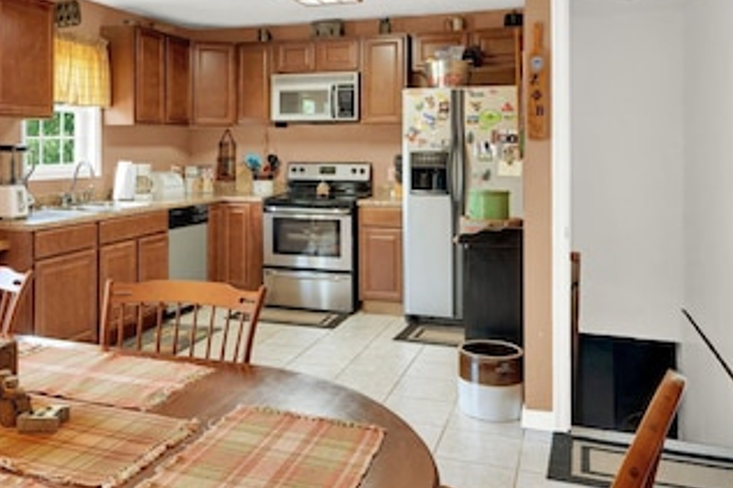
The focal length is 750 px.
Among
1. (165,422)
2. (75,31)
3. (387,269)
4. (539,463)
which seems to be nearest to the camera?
(165,422)

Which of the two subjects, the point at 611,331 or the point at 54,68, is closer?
the point at 54,68

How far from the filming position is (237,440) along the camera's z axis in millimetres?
1383

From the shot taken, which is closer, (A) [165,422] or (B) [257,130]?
(A) [165,422]

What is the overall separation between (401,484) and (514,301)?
3159 millimetres

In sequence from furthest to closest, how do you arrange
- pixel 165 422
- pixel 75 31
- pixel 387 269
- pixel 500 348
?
pixel 387 269, pixel 75 31, pixel 500 348, pixel 165 422

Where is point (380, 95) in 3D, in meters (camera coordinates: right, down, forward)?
(0.10, -1.20, 5.99)

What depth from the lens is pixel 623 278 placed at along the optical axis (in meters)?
5.52

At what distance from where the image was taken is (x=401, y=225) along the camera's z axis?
5.80 meters

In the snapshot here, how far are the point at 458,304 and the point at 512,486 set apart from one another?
2.48 metres

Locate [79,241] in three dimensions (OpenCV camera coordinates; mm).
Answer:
(-1696, -8, 4235)

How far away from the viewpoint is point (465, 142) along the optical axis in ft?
17.4

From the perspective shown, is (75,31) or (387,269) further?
(387,269)

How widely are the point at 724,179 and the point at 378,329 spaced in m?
2.34

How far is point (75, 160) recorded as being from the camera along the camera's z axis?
17.3 ft

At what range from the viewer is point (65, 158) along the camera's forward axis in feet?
16.9

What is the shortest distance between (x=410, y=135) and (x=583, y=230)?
135 cm

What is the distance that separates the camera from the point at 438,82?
5.42 m

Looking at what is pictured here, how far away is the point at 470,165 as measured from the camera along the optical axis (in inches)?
209

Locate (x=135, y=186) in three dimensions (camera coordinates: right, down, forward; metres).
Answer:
(-1.77, -0.44, 5.49)

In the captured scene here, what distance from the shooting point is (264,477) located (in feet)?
4.08

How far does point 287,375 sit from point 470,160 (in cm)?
373

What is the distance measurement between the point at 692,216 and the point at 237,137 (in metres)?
3.60
